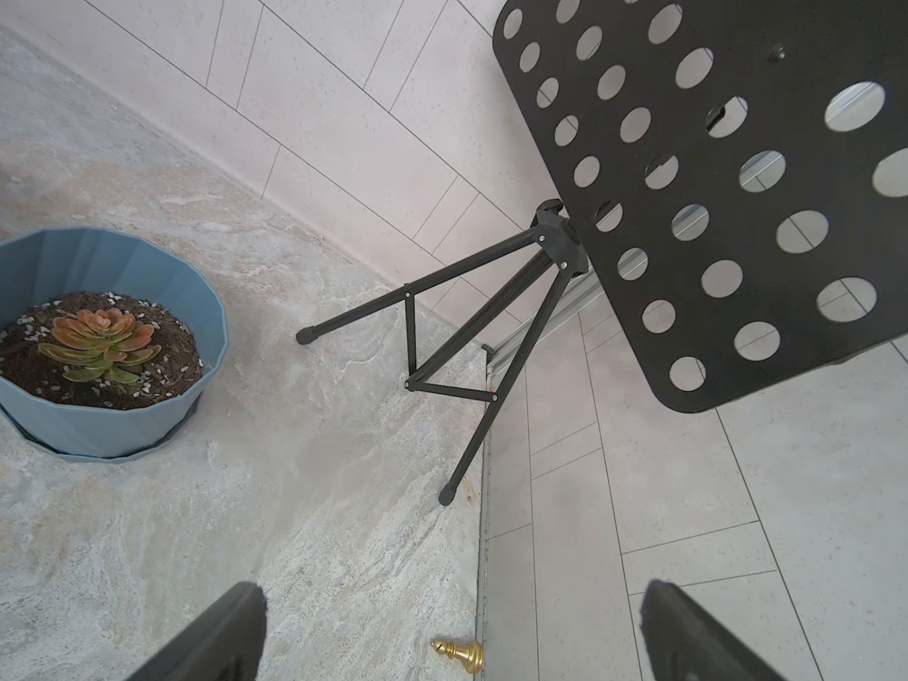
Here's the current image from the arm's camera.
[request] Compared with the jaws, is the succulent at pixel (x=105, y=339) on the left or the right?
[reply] The answer is left.
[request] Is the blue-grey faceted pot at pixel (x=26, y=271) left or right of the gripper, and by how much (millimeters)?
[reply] It comes to 294 millimeters to the left.
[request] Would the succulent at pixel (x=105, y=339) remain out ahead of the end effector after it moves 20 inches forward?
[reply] no
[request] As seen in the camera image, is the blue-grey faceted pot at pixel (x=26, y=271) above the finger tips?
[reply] Yes.
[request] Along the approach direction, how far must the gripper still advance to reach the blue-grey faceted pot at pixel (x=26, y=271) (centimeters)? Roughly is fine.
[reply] It's 21 centimeters.
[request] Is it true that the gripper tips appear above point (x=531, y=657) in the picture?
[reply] Yes.
